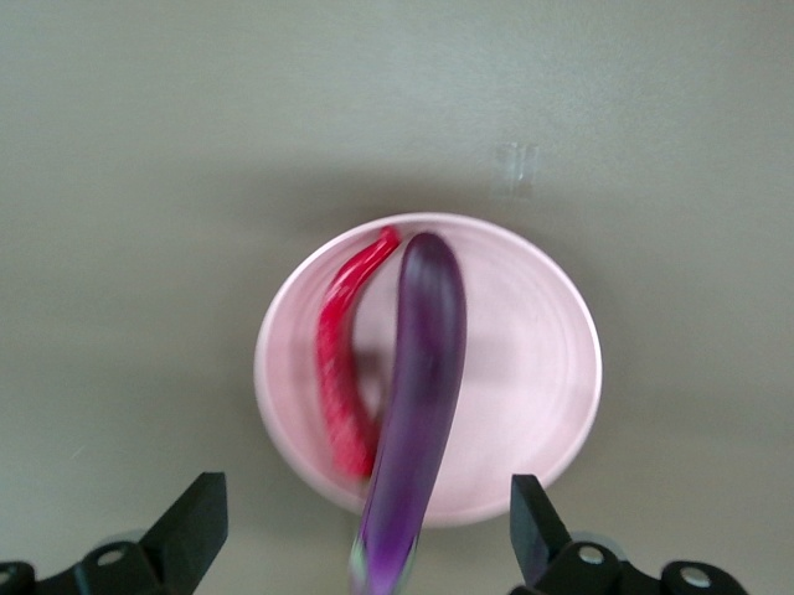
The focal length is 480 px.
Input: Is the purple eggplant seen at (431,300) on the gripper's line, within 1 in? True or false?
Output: False.
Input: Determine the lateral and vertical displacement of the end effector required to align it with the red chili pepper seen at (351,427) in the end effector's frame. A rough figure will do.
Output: Shift 1 in left and 1 in down.
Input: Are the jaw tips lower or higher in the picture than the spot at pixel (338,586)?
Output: The jaw tips are higher in the picture.
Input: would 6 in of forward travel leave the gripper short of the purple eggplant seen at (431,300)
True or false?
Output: False.
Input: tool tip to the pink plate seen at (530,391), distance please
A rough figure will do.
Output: My estimate: 6 in.
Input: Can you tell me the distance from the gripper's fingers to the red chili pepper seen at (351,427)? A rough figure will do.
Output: About 5 in.
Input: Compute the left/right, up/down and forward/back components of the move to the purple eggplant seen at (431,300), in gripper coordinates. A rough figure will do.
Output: It's 1 in right, 2 in up and 4 in forward in the gripper's frame.
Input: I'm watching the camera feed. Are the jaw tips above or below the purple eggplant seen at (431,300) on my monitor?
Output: In the camera image, the jaw tips are below the purple eggplant seen at (431,300).
